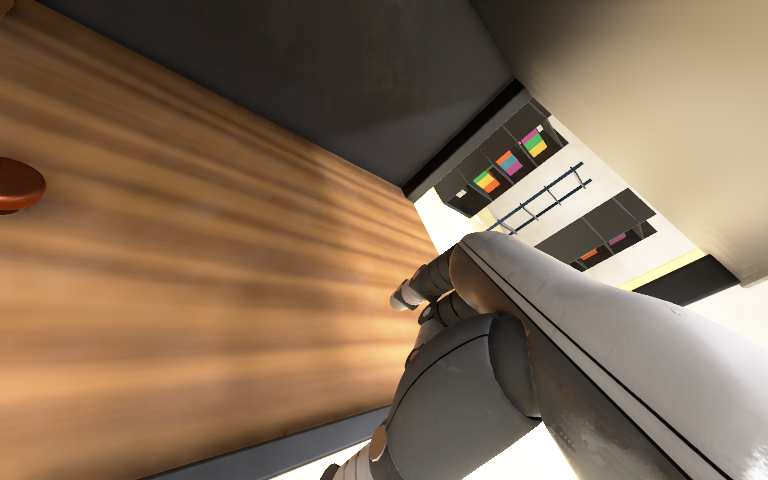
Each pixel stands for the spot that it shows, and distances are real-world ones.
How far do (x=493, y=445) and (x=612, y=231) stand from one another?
15.065 ft

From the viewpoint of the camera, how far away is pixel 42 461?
153 mm

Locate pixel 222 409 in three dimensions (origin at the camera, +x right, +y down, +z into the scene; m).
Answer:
(-0.121, 0.127, 0.220)

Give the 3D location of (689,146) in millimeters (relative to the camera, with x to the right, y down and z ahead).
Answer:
(236, -72, 226)

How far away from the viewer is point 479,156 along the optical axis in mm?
4121

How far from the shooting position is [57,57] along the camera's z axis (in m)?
0.303

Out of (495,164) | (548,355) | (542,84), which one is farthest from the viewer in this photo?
(495,164)

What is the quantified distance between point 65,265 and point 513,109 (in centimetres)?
72.8

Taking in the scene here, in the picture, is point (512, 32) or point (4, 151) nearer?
point (4, 151)

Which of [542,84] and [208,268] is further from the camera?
[542,84]

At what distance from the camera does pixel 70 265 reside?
0.685ft

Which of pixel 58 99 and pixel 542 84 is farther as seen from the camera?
pixel 542 84

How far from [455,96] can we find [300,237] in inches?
17.53

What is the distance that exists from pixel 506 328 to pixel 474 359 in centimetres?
1.5

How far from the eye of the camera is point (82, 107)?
288mm

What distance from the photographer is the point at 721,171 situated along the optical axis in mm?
214

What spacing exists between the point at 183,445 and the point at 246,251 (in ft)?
0.582

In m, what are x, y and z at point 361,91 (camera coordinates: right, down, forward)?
(-0.041, -0.270, 0.532)

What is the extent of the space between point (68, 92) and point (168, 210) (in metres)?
0.153

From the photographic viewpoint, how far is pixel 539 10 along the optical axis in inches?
10.77

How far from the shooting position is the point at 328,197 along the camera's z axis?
50.3cm

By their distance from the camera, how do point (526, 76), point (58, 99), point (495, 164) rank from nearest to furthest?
point (58, 99) → point (526, 76) → point (495, 164)

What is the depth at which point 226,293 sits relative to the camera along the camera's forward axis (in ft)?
0.904
